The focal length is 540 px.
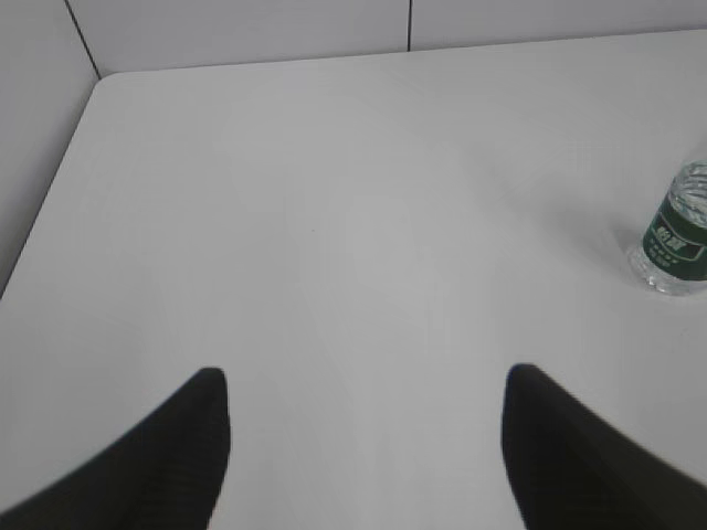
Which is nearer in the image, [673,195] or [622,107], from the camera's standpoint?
[673,195]

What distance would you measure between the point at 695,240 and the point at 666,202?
33 mm

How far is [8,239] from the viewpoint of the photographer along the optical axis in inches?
19.26

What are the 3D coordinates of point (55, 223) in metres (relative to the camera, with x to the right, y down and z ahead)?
(-0.271, -0.021, 0.499)

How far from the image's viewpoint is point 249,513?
1.064 feet

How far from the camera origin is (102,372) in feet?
1.291

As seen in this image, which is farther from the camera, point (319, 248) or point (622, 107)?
point (622, 107)

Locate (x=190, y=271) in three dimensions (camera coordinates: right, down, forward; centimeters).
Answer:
(-13.6, 2.0, 45.4)

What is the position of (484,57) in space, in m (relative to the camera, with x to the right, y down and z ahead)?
(0.158, -0.229, 0.660)

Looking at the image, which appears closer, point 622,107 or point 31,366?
point 31,366

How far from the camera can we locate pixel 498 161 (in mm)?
530

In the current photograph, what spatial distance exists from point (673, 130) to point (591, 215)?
0.537 ft

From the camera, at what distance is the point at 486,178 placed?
1.690 feet

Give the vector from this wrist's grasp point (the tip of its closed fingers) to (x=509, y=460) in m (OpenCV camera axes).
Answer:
(0.030, 0.010, -0.005)

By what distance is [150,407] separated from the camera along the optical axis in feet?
1.223

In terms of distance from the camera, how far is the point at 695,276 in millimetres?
401

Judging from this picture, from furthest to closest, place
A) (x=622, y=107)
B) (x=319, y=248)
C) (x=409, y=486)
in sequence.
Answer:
1. (x=622, y=107)
2. (x=319, y=248)
3. (x=409, y=486)

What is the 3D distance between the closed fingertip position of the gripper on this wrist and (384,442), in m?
0.247

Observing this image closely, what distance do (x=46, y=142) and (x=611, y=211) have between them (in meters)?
0.547

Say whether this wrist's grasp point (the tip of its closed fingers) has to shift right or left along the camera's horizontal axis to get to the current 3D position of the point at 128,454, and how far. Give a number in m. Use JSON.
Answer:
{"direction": "left", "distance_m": 0.037}

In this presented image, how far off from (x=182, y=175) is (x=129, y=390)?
0.232 meters

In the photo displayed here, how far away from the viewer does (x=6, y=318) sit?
1.410 feet

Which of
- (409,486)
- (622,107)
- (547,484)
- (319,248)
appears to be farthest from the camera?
(622,107)

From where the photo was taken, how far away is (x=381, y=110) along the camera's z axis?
0.596 meters

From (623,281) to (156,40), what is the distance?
1.848ft

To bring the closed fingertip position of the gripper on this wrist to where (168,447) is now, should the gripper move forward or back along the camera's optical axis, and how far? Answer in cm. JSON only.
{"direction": "back", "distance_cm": 3.3}

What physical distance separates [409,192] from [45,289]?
321 millimetres
